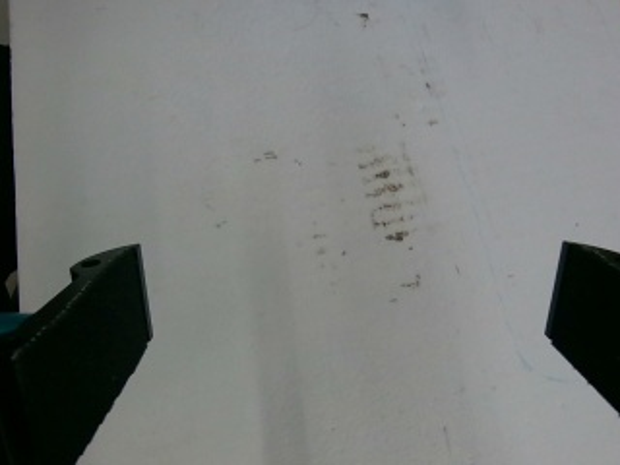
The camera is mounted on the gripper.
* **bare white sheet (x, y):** (279, 371)
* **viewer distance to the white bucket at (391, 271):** not visible
